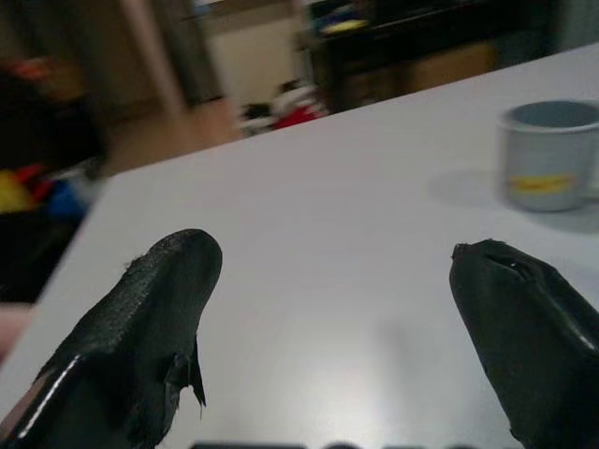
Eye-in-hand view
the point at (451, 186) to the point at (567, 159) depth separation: 10.4 cm
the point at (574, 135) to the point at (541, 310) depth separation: 23.0 cm
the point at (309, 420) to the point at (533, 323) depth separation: 15.5 cm
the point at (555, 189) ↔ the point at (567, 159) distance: 2.8 cm
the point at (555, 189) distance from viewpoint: 32.6 cm
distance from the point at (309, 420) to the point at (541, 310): 19.0 cm
